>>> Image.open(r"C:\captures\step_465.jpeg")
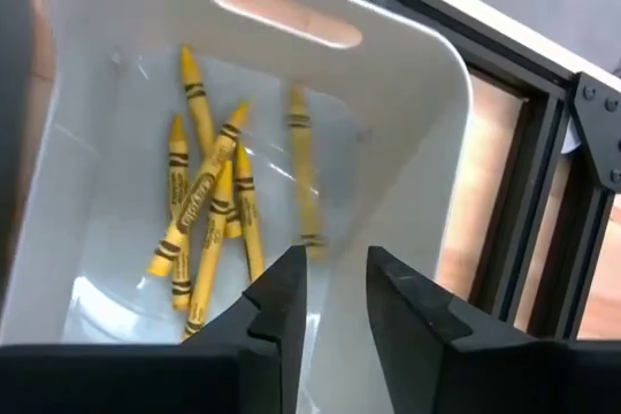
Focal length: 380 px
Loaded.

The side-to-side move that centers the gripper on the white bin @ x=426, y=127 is 3.5 centimeters right.
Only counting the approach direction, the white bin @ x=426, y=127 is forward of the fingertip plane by 5.2 centimeters.
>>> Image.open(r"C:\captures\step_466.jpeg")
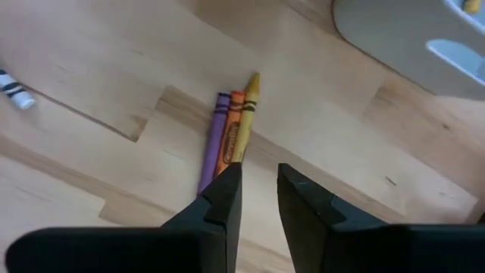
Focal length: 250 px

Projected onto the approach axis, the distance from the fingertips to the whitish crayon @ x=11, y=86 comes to 4.0 centimeters.
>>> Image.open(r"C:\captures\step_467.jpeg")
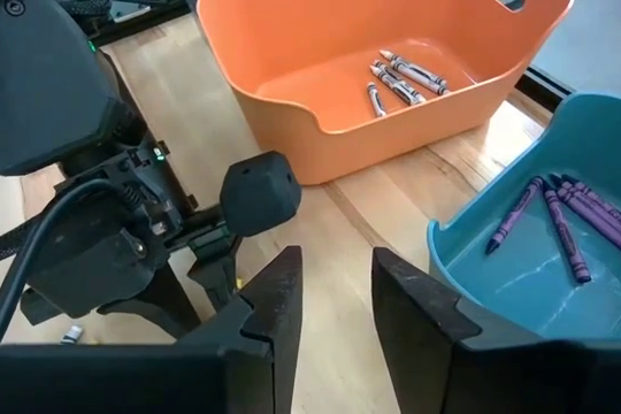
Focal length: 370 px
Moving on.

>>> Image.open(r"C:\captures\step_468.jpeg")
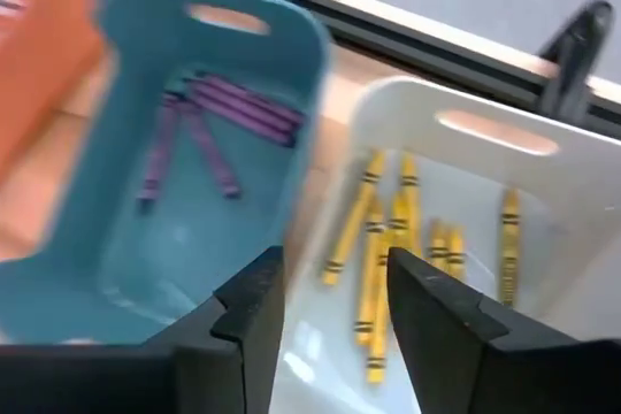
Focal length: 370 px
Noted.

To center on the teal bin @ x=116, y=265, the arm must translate left.
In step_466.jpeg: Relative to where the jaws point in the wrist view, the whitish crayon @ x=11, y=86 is 3.3 centimeters up.
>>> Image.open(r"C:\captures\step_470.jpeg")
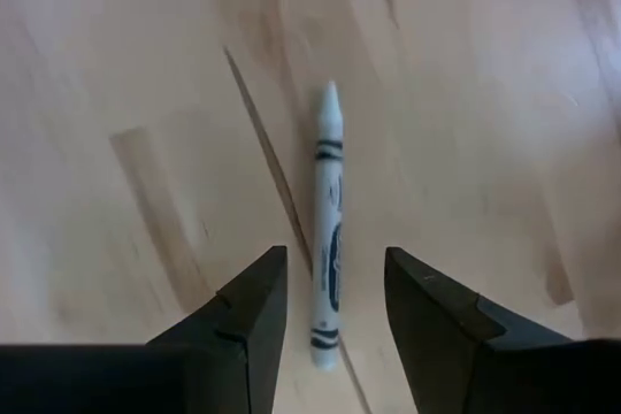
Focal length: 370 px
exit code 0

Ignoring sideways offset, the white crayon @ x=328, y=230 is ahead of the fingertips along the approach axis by 1.3 centimeters.
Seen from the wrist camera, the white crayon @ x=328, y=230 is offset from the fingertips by 0.4 centimeters left.
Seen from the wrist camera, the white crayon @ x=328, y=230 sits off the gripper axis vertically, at 0.6 centimeters up.
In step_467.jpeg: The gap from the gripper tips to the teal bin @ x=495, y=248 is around 22.6 centimeters.
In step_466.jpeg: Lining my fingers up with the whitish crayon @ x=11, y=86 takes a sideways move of 13.8 centimeters left.
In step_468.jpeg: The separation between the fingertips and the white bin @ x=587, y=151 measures 13.7 centimeters.
